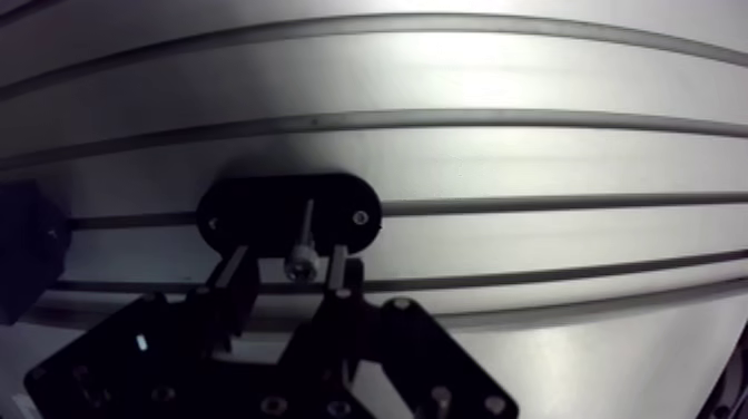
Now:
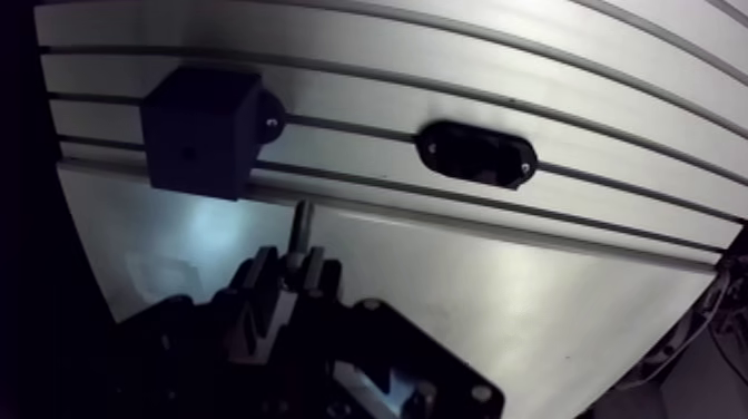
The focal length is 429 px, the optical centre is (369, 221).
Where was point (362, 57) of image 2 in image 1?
[107, 127]
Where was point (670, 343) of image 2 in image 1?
[722, 401]
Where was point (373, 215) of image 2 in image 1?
hidden
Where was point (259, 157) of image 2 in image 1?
[68, 277]
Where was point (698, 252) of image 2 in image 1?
[721, 267]
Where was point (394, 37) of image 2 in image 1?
[129, 88]
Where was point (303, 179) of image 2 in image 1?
[116, 298]
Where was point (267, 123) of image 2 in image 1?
[49, 234]
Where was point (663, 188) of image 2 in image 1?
[632, 186]
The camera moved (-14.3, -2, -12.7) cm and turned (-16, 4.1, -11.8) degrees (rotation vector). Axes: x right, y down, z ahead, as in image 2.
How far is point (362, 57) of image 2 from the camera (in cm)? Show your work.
In image 1: (107, 127)
Lens distortion: too large to triangulate
Estimated depth ≈ 30.3 cm
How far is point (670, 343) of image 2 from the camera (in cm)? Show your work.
In image 1: (722, 401)
Lens distortion: too large to triangulate
Estimated depth ≈ 49.2 cm
